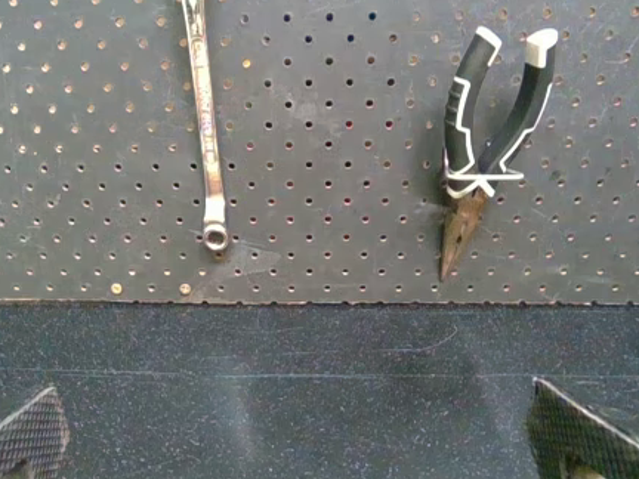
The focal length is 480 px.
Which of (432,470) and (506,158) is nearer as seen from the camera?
(432,470)

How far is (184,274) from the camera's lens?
35.1 centimetres

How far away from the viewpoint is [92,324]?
1.108ft

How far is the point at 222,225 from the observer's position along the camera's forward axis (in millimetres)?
328

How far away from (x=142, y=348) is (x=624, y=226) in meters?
0.343

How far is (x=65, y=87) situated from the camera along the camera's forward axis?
0.300 meters

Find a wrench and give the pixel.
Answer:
[204, 116]

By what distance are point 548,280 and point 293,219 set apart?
190 millimetres

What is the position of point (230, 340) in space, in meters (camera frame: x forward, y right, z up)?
(0.328, -0.062, -0.070)

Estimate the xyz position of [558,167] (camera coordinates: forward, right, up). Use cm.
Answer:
(33.1, 15.9, 4.8)

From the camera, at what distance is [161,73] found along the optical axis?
0.980 feet

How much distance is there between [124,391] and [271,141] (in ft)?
0.603

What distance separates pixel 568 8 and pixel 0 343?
427 millimetres

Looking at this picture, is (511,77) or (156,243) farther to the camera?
(156,243)

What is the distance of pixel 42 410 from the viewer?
8.9 cm

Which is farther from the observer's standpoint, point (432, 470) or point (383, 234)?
point (383, 234)

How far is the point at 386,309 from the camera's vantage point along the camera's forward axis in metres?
0.360

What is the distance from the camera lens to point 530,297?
36.5cm
